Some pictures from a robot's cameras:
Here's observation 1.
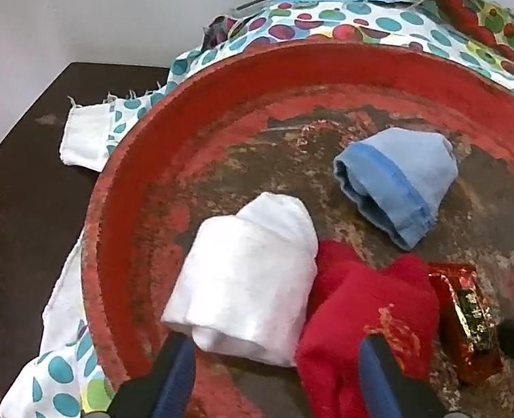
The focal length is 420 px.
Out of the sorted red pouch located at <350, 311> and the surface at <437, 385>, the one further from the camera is the surface at <437, 385>.
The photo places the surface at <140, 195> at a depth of 9.3 inches.
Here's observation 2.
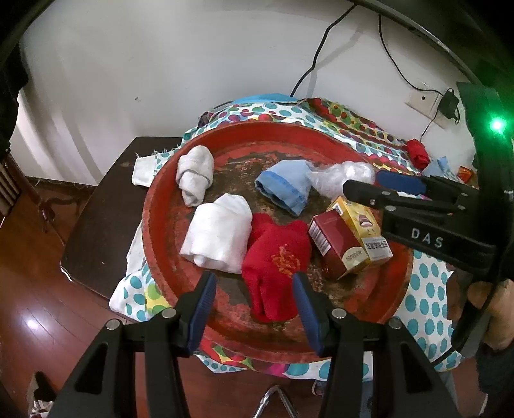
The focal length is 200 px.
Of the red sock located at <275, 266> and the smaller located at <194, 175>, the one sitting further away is the smaller.
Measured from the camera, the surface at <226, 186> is 10.0 inches away.
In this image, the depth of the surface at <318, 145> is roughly 11.9 inches.
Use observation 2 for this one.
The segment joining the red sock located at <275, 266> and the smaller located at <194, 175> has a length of 5.5 inches.
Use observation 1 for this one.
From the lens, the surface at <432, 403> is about 3.1 inches away.
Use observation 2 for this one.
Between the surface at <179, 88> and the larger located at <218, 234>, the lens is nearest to the larger located at <218, 234>.
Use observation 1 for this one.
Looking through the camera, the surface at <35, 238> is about 16.0 inches away.
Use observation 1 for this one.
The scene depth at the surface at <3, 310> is 14.0 inches.
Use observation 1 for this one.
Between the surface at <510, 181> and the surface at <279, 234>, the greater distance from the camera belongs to the surface at <510, 181>.
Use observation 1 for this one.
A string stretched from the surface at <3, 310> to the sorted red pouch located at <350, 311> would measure 14.1 inches.
